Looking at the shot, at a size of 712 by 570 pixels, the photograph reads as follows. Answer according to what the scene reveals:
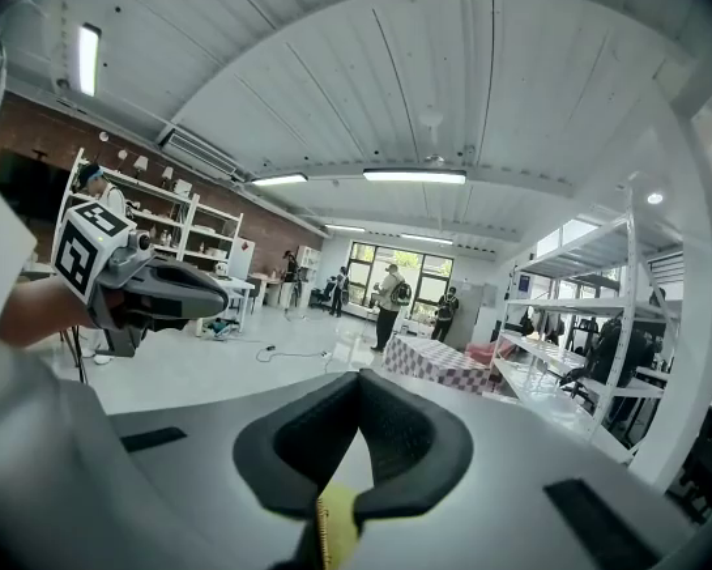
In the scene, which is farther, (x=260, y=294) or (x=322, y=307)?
(x=322, y=307)

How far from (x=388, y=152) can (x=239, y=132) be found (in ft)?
6.919

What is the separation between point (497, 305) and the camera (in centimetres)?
443.0

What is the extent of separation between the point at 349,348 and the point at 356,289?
188.6 centimetres

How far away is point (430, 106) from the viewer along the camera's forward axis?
108.5cm

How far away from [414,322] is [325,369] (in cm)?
349.9

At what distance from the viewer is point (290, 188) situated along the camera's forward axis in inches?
154.26

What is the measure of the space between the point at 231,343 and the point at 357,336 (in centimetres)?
254.6

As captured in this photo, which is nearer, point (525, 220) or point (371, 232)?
point (525, 220)

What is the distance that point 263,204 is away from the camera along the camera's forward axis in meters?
4.311

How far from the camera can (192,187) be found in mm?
2964

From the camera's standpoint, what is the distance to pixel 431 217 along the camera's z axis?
3.791m

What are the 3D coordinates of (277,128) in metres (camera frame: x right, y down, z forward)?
(-1.017, -1.972, 2.001)

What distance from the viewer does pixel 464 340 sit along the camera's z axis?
4691 millimetres

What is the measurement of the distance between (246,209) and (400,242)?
3848 millimetres

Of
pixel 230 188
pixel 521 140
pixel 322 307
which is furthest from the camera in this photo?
pixel 322 307

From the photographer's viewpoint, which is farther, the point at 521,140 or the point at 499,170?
the point at 499,170

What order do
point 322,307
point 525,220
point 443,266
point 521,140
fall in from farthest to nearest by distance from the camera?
point 322,307 > point 443,266 > point 525,220 > point 521,140

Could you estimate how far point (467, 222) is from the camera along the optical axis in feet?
11.640

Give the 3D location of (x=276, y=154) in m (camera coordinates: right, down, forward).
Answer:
(-1.278, -2.040, 2.643)

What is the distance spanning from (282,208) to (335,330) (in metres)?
3.341

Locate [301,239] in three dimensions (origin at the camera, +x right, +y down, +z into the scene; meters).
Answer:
(-1.675, -1.360, 5.799)

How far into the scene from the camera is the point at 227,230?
3.618m
